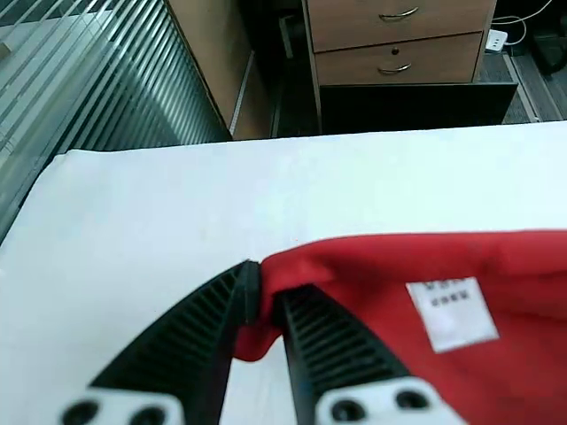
Depth comparison of the white table at (178, 196) and the surface at (137, 380): the farther is the white table at (178, 196).
In this image, the depth of the surface at (363, 47) is roughly 134.5 cm.
In the depth comparison of the surface at (315, 396) and the surface at (506, 226), the closer one is the surface at (315, 396).
The picture puts the surface at (550, 82) at a depth of 151.1 cm.
